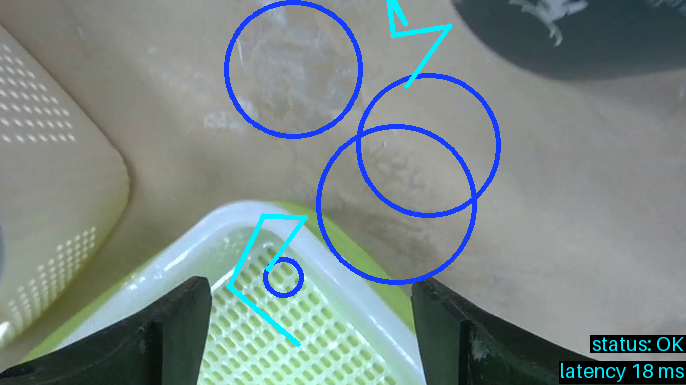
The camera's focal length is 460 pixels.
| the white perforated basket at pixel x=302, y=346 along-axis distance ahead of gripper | 0.080 meters |
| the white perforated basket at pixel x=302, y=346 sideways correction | Left 0.008 meters |
